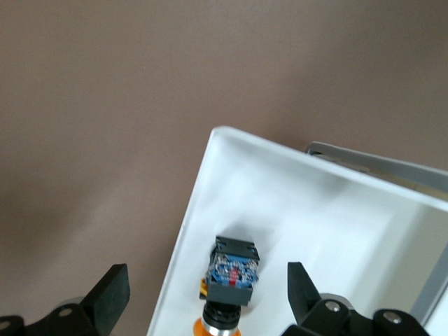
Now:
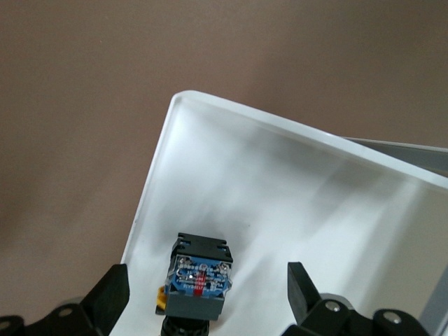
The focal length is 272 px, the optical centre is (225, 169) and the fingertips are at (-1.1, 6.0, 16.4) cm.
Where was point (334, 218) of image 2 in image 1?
[345, 225]
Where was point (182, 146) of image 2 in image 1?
[220, 168]
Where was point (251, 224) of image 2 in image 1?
[275, 230]
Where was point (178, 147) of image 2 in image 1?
[216, 169]
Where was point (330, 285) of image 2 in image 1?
[343, 283]
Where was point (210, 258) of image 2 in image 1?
[242, 256]
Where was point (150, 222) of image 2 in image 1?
[193, 227]
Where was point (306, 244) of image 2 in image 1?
[322, 247]
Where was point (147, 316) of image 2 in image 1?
[191, 301]
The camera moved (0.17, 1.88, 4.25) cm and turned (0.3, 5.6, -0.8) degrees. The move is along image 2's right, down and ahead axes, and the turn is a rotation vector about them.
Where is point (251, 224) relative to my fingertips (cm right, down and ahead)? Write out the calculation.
Match in image 1: (275, 230)
Lens distortion: small
Corrected for the turn = (275, 230) rotated by (-0.3, -5.6, 0.8) degrees = (247, 231)
Shift in y = 231 - 224 = 7 px, too small to triangulate
Depth by eye ≈ 18.2 cm
Right of the camera = (x - centre x) * depth / focal length = (251 - 225) * 18.2 / 272 = 1.7 cm
Down from the camera = (y - centre y) * depth / focal length = (224 - 169) * 18.2 / 272 = 3.7 cm
Offset = (right, down, depth) - fingertips = (1.7, 3.7, 18.2) - (-1.1, 6.0, 16.4) = (2.8, -2.3, 1.8) cm
If I closed now, would that point be between the fingertips? no
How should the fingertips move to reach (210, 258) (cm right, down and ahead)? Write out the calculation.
Match in image 1: (242, 256)
Lens distortion: small
Corrected for the turn = (242, 256) rotated by (-0.3, -5.6, 0.8) degrees = (214, 258)
Shift in x = 214 - 210 = 4 px, too small to triangulate
Depth by eye ≈ 15.2 cm
Right of the camera = (x - centre x) * depth / focal length = (210 - 225) * 15.2 / 272 = -0.8 cm
Down from the camera = (y - centre y) * depth / focal length = (258 - 169) * 15.2 / 272 = 5.0 cm
Offset = (right, down, depth) - fingertips = (-0.8, 5.0, 15.2) - (-1.1, 6.0, 16.4) = (0.3, -1.0, -1.2) cm
If I closed now, would that point be between the fingertips? maybe
